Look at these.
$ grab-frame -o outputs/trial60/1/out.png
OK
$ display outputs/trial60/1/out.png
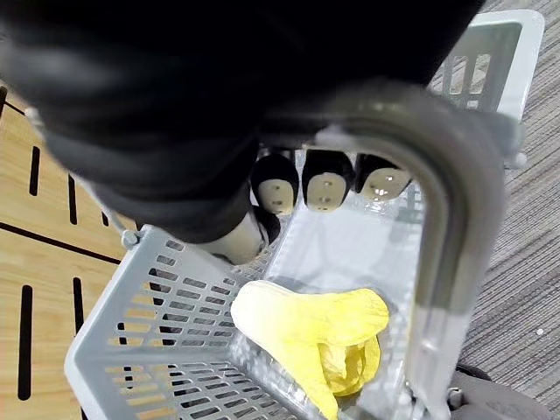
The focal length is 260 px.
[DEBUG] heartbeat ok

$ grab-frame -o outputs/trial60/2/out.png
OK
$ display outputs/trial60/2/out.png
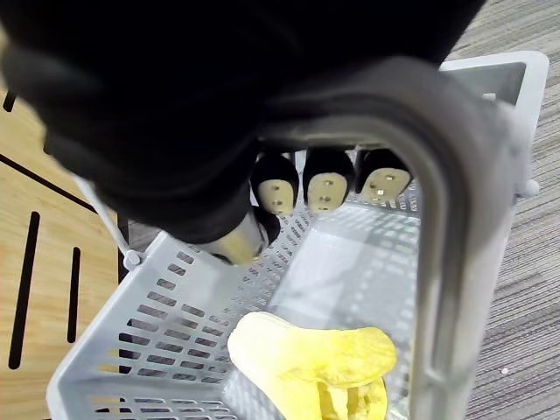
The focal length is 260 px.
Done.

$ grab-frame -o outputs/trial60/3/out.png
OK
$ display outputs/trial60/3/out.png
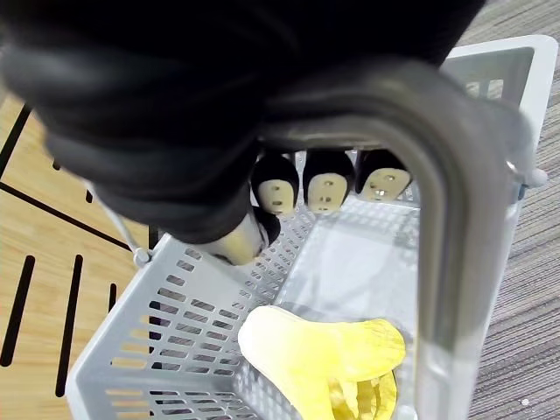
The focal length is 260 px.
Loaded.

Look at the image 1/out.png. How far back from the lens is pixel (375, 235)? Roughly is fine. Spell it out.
thirty-three centimetres
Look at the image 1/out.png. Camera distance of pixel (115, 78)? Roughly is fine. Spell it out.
four centimetres
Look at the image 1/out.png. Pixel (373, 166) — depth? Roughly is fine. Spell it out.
nine centimetres
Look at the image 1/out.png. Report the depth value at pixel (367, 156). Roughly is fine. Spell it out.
nine centimetres
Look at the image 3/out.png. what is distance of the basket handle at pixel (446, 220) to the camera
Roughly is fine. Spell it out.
six centimetres
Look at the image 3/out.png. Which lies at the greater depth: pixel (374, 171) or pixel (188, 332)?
pixel (188, 332)
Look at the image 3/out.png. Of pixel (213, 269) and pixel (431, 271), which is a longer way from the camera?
pixel (213, 269)
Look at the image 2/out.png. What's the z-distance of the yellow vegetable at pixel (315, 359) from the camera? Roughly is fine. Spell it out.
twenty-six centimetres
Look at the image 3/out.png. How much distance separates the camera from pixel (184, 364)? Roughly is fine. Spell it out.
twenty-seven centimetres
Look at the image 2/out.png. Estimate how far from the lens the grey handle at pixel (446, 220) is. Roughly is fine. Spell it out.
six centimetres
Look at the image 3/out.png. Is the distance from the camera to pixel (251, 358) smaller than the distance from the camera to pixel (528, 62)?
no
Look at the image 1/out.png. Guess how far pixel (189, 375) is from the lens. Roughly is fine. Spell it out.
twenty-eight centimetres
